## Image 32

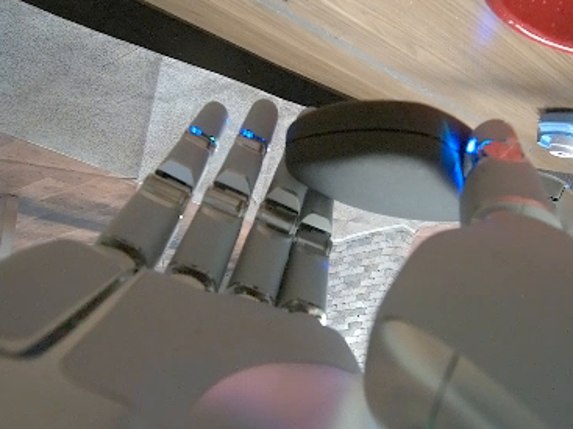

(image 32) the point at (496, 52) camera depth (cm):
35
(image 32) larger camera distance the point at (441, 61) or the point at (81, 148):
point at (81, 148)
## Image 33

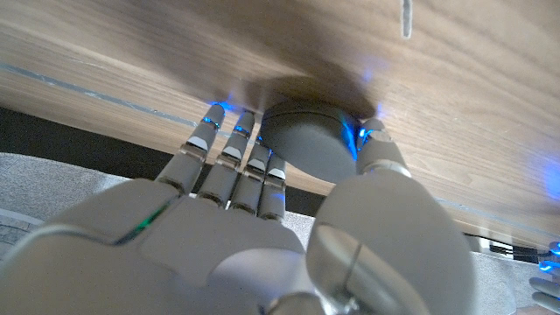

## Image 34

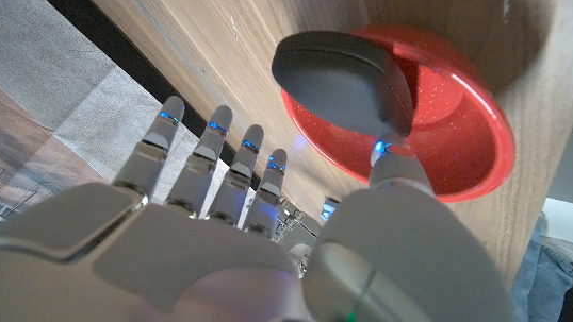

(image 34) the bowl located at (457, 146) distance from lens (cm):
19
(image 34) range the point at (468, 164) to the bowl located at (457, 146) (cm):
2
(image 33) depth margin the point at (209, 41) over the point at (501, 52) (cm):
3
